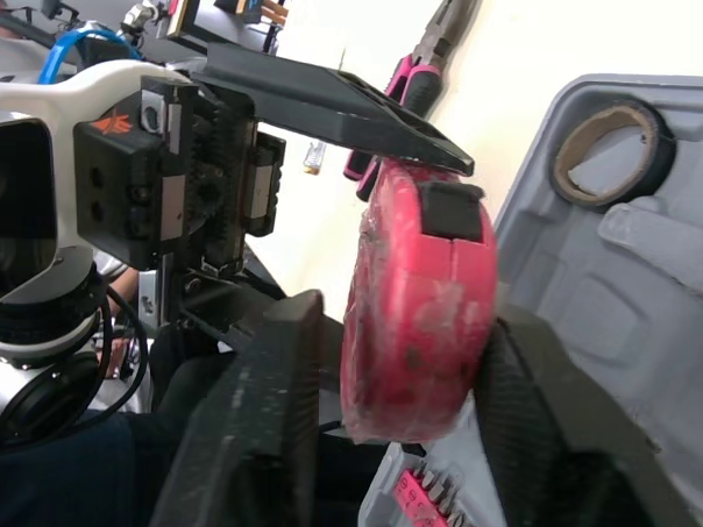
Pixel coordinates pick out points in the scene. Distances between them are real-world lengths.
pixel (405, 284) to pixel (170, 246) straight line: 9.0 centimeters
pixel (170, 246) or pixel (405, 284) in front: pixel (405, 284)
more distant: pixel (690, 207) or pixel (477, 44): pixel (477, 44)
